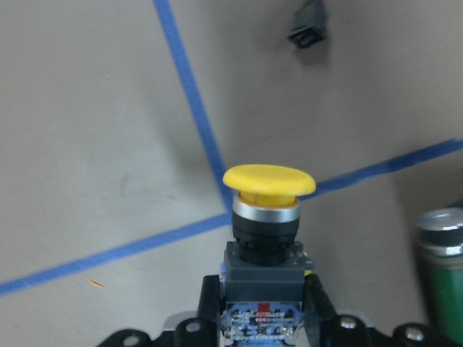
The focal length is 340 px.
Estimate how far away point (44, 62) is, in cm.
23.0
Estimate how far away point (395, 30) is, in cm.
23.4
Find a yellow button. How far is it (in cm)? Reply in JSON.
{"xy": [273, 186], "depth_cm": 13.1}
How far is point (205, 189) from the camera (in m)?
0.25
